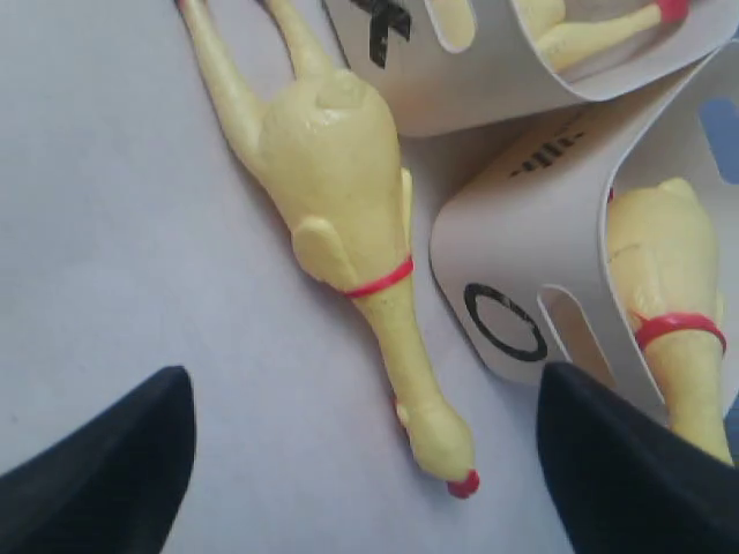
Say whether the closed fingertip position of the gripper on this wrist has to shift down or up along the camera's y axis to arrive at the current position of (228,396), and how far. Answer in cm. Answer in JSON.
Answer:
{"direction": "down", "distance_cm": 4.8}

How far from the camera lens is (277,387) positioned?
335mm

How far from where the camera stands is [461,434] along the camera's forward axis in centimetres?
34.3

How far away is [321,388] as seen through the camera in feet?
1.155

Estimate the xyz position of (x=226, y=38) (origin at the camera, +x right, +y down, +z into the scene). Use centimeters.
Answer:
(-8.1, -12.3, 32.7)

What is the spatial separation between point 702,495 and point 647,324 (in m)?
0.264

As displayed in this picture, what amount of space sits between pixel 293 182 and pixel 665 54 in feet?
0.816

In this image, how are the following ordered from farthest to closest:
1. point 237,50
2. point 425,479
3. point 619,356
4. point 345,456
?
point 425,479 > point 345,456 > point 237,50 > point 619,356

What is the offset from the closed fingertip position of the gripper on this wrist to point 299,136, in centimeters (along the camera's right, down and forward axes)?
(-3.4, -9.0, 16.2)

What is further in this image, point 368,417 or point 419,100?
point 368,417

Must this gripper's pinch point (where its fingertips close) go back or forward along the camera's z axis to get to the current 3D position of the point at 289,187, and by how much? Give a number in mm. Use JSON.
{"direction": "forward", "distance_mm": 173}

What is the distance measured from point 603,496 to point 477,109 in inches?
9.88

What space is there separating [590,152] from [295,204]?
16.6cm

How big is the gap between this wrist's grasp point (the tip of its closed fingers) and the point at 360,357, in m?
0.253

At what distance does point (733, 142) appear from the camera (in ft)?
1.464

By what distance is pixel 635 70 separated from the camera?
342mm

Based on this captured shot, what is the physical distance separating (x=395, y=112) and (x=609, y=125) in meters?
0.128

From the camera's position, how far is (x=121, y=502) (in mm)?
89

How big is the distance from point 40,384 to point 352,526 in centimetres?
20.4

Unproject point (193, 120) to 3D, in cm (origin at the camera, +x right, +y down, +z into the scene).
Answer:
(-9.6, -7.3, 31.3)

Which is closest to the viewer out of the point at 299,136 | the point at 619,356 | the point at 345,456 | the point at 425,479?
the point at 299,136

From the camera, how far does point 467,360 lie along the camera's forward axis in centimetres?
42.6

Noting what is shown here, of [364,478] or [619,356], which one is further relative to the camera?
[364,478]

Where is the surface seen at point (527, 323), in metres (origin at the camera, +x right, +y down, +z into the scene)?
(0.098, 0.044, 0.354)

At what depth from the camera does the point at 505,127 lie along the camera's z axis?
457 mm

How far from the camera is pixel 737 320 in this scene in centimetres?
39.6

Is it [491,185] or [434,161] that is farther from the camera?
[434,161]
